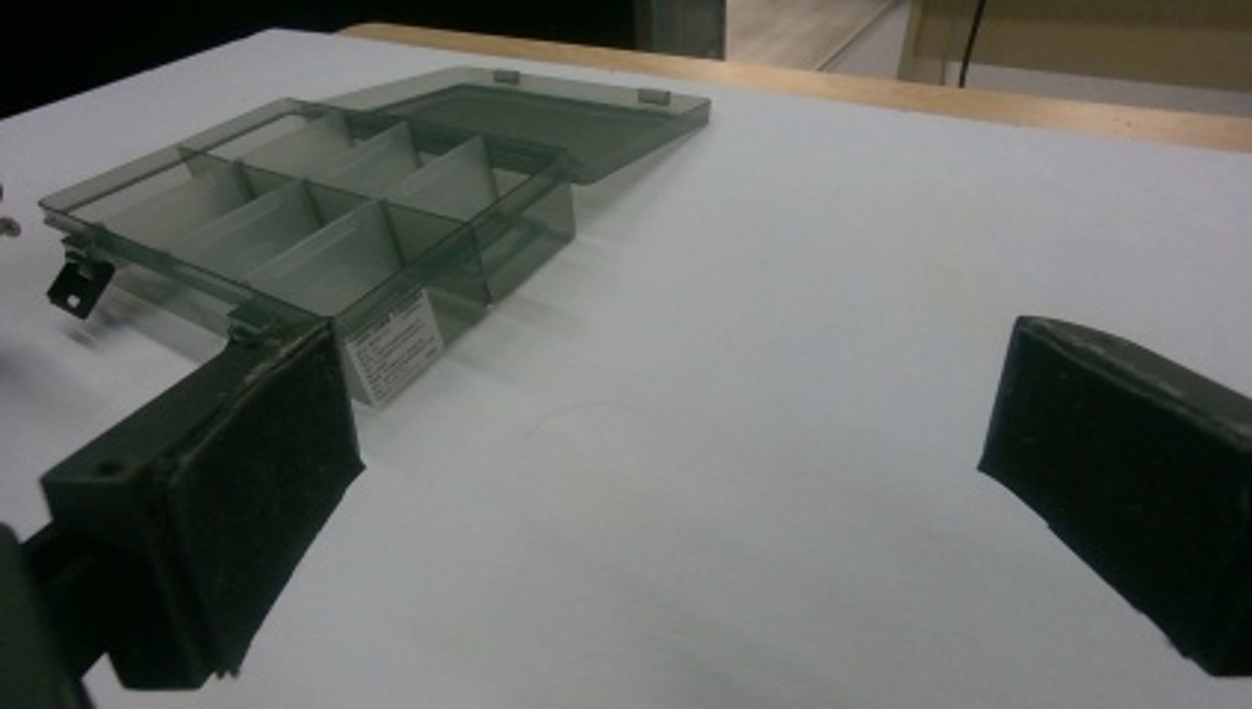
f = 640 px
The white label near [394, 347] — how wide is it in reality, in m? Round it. approx. 0.03 m
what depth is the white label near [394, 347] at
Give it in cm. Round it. approx. 22 cm
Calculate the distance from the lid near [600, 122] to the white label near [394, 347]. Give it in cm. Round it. approx. 23 cm
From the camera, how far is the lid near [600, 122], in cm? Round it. approx. 40 cm
